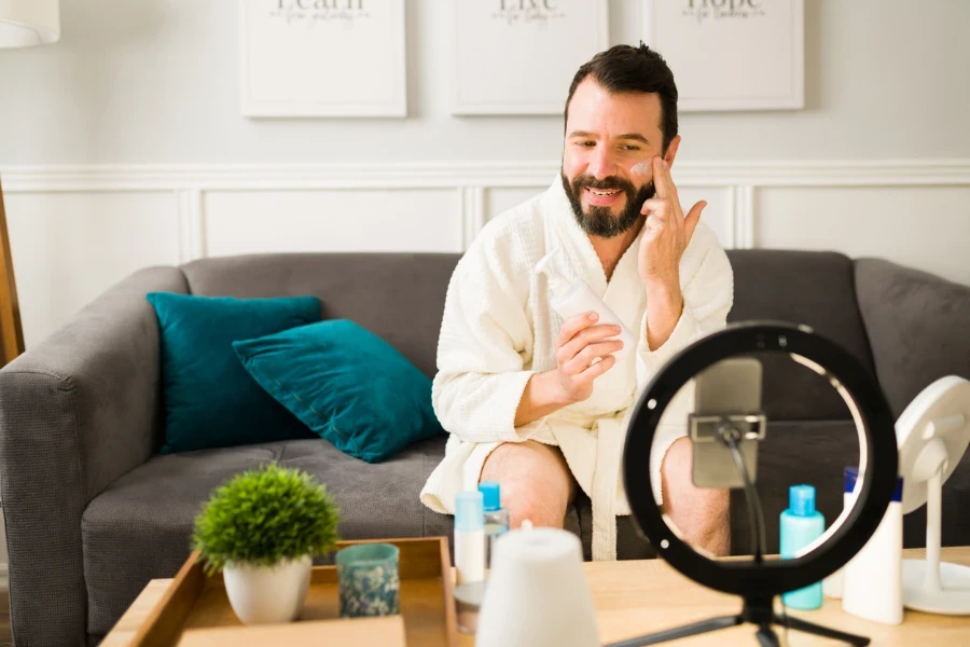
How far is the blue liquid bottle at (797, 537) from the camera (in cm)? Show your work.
Edge pixels: (802, 484), (802, 610)
Real span ≈ 14.6 cm
Span in the image = 610 − 484 = 126 px
Focal length ≈ 970 px
Distance from the camera = focal length × real span ÷ span in the image = 970 × 14.6 ÷ 126 = 112.4 cm
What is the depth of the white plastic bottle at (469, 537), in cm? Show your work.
Edge pixels: (467, 491), (470, 583)
Real span ≈ 11.0 cm
Span in the image = √((470 − 467)² + (583 − 491)²) = 92 px
Distance from the camera = focal length × real span ÷ span in the image = 970 × 11.0 ÷ 92 = 116.0 cm
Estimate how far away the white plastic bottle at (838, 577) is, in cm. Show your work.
Edge pixels: (848, 466), (831, 598)
Real span ≈ 16.3 cm
Span in the image = √((848 − 831)² + (598 − 466)²) = 133 px
Distance from the camera = focal length × real span ÷ span in the image = 970 × 16.3 ÷ 133 = 118.9 cm
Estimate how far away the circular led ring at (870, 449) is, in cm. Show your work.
Edge pixels: (622, 459), (897, 459)
Real span ≈ 25.9 cm
Span in the image = 897 − 622 = 275 px
Distance from the camera = focal length × real span ÷ span in the image = 970 × 25.9 ÷ 275 = 91.4 cm
